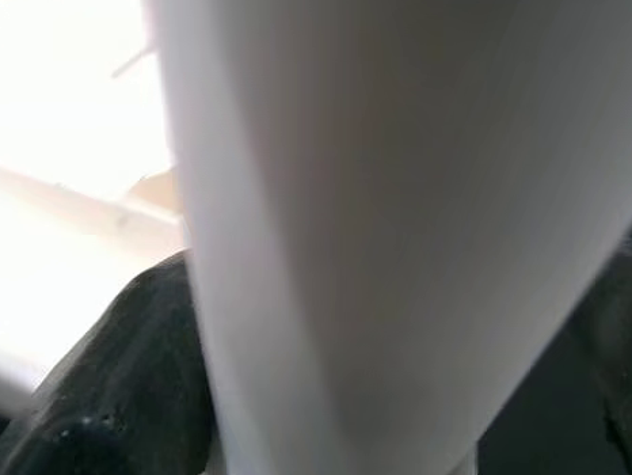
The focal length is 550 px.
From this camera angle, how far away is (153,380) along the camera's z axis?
64 mm

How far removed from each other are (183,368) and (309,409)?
16mm

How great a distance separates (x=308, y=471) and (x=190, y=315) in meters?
0.024

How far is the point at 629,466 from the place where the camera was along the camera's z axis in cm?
7.4

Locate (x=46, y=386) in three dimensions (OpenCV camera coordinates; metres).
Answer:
(-0.030, 0.017, 0.064)

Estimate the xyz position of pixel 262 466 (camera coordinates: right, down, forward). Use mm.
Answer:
(-6, 28, 69)

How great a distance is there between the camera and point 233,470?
0.233 feet

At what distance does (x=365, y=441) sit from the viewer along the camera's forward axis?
0.210ft

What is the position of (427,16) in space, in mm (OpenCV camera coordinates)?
(13, -25, 61)

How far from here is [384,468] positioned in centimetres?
6.7

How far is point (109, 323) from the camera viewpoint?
6.8cm

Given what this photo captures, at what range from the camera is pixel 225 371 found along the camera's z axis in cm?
7.1

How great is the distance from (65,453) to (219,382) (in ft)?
0.061

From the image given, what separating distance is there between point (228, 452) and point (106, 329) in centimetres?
2.1

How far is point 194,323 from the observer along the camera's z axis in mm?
69

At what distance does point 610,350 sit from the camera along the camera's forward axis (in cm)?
7.2
